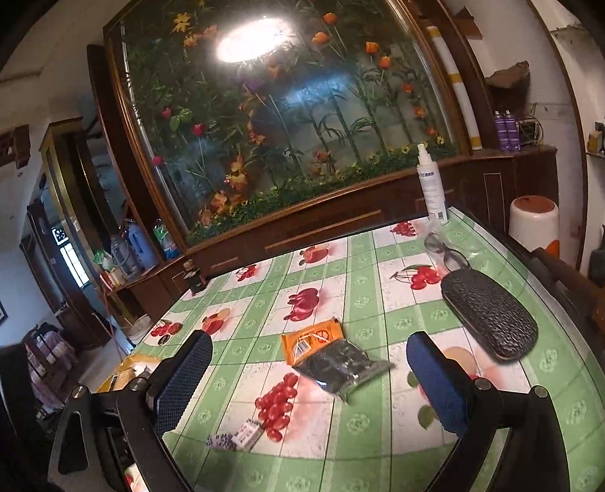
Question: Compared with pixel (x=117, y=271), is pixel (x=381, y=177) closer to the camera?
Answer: Yep.

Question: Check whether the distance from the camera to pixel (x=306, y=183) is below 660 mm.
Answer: Nope.

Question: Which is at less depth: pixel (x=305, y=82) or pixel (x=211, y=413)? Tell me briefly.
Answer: Of pixel (x=305, y=82) and pixel (x=211, y=413), the one in front from the camera's view is pixel (x=211, y=413).

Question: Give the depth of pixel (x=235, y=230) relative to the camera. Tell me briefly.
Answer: Pixel (x=235, y=230) has a depth from the camera of 1359 mm.

